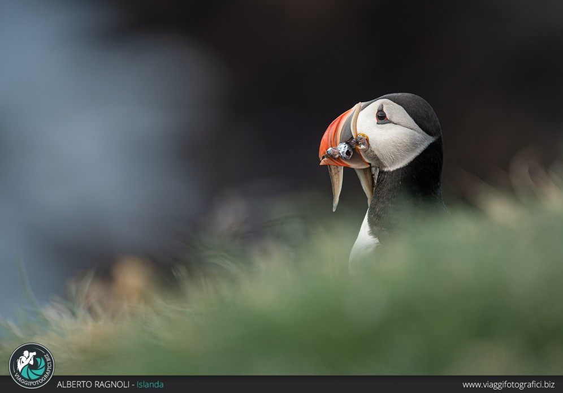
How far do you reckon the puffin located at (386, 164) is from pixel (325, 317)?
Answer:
19.8 centimeters
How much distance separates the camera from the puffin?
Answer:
65.7 centimeters
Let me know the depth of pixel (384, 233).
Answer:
62.6 centimeters
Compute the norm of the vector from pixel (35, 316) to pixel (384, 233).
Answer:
23.9 centimeters
